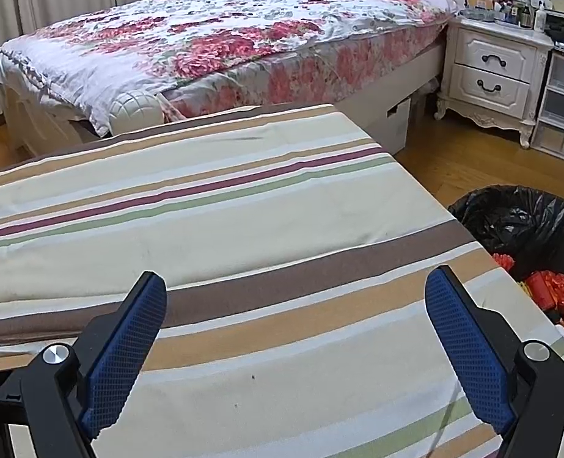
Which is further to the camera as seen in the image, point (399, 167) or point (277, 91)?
point (277, 91)

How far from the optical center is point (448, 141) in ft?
5.36

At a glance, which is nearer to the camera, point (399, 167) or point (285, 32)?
point (399, 167)

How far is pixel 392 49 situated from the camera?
1166mm

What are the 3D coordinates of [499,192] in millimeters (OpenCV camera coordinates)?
(287, -40, 436)

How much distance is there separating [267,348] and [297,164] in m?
0.20

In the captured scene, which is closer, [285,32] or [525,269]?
[525,269]

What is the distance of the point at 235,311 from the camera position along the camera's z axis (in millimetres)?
246

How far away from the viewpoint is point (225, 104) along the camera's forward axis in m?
0.71

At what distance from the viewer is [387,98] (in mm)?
1300

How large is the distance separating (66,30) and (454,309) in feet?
5.56

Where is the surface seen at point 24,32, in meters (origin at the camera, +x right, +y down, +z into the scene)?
(-1.851, -1.301, 1.909)

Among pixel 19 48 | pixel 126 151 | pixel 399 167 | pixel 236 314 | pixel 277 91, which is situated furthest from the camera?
pixel 19 48

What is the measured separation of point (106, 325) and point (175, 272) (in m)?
0.19

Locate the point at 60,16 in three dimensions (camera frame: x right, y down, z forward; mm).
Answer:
(-1671, -1497, 2083)

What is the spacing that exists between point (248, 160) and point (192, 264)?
5.75 inches

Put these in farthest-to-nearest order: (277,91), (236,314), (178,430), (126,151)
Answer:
(277,91) → (126,151) → (236,314) → (178,430)

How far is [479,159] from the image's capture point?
4.943ft

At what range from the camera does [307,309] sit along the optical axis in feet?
0.80

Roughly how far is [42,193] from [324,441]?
368mm

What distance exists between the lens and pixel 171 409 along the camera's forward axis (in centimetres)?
19.3

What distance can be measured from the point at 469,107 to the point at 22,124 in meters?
2.30

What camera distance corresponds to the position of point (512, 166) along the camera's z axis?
4.790 ft
